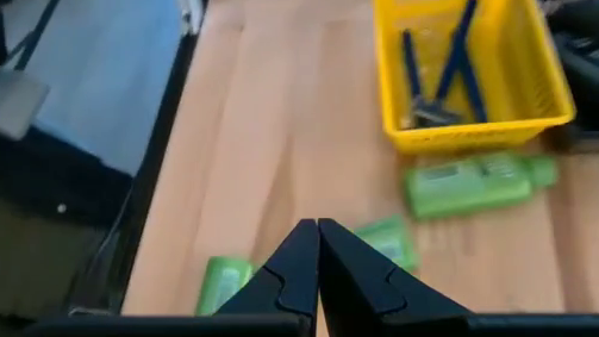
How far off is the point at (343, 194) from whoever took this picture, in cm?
30.9
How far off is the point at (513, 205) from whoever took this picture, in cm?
27.9
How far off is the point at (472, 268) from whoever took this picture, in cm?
26.7
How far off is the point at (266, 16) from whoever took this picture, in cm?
41.5
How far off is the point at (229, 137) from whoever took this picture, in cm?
35.6
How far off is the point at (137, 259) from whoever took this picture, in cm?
32.1
